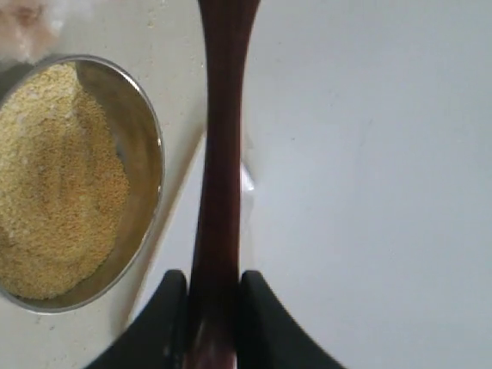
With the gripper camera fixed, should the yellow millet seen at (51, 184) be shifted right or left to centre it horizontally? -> right
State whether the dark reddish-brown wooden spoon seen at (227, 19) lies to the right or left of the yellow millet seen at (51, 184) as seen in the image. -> right
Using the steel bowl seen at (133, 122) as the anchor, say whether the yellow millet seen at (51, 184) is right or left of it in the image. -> left
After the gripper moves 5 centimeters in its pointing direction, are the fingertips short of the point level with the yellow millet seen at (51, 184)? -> Yes.
